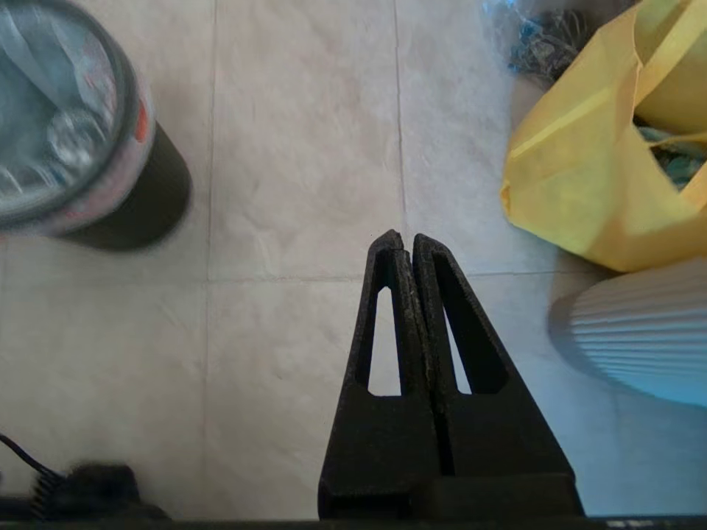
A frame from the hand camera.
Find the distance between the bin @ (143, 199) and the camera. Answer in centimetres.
61.0 centimetres

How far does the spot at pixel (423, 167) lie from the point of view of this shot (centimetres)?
74.7 centimetres

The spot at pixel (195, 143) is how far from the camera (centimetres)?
75.5 centimetres

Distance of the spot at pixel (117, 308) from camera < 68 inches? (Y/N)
Y

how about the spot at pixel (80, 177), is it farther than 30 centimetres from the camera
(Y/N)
Y

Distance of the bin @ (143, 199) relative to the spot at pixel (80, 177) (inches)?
5.7 inches

